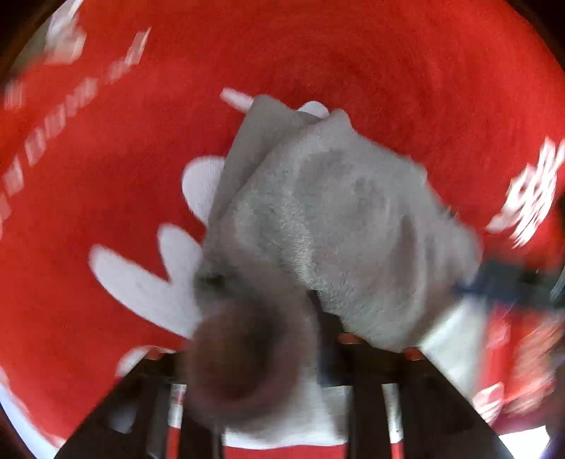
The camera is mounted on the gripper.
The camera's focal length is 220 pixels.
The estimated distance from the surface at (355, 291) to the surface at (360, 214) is 2.7 in.
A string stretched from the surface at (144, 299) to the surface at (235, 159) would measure 5.0 in.
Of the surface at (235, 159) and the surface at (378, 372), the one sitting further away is the surface at (235, 159).
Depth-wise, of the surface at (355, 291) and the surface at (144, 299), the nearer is the surface at (144, 299).
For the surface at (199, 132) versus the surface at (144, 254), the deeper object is the surface at (199, 132).
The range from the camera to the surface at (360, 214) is 7.4 in.
